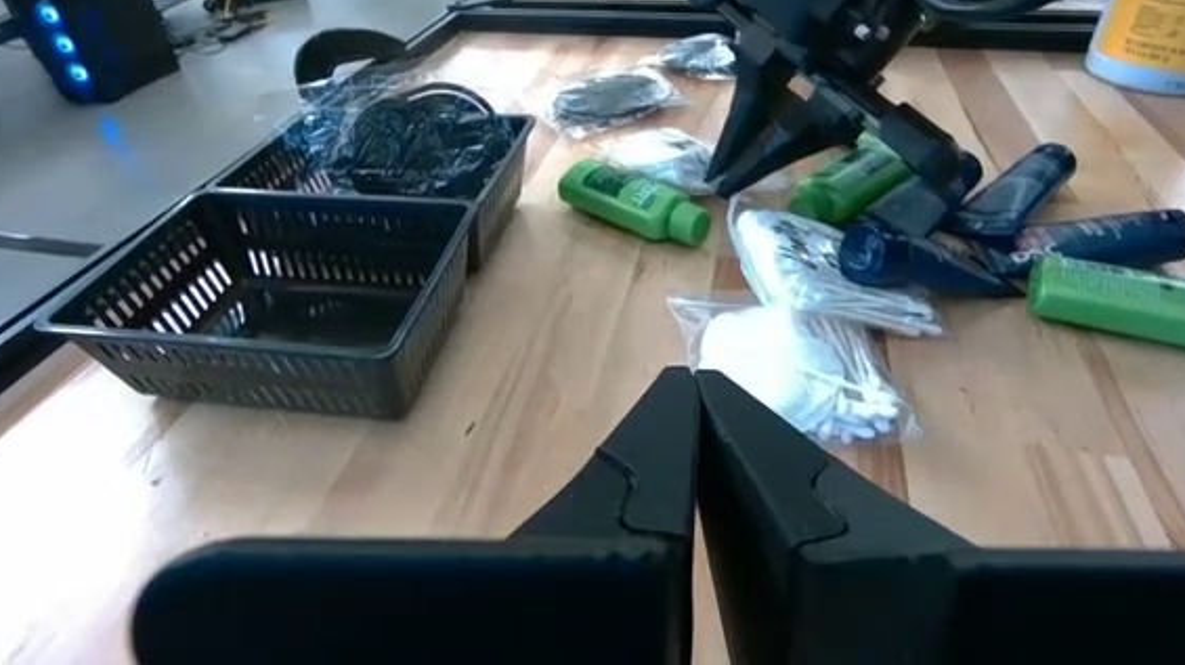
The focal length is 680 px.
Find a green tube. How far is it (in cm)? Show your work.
Pixel: (1123, 301)
Opposite edges: (1151, 341), (1164, 277)
Size in the image = √((1164 - 1151)² + (341 - 277)²) = 65 px
Physical size ≈ 3.1 cm
Distance from the camera = focal length · physical size / size in the image = 680 · 3.1 / 65 = 32.4 cm
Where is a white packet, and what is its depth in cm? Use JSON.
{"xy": [798, 357], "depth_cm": 29.6}
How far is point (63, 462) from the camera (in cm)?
28.9
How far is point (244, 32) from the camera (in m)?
4.104
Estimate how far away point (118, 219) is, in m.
2.381
